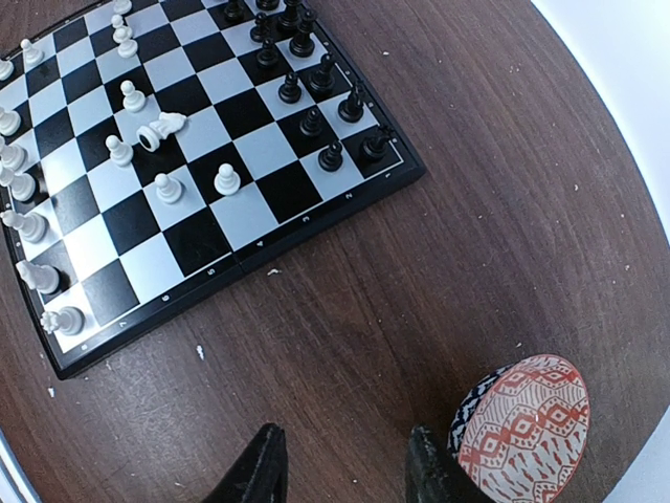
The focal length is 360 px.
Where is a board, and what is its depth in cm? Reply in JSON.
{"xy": [138, 259], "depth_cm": 18.7}
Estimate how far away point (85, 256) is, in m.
0.179
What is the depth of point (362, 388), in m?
0.220
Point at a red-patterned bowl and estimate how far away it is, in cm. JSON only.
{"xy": [525, 437], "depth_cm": 22.2}
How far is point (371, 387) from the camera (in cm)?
22.1
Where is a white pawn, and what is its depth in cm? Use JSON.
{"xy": [226, 180], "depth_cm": 20.0}
